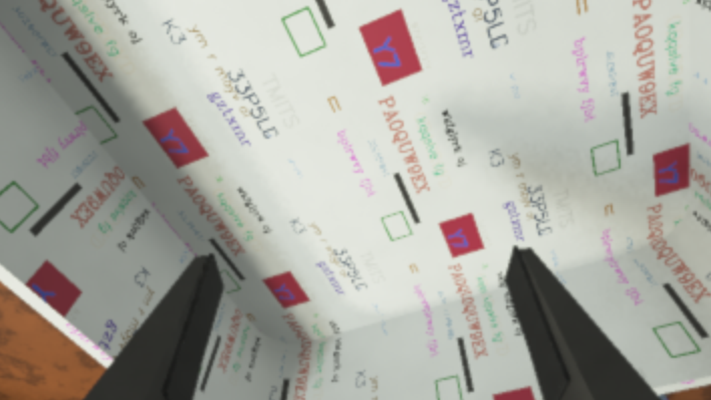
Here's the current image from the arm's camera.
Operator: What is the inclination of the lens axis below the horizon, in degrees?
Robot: 56
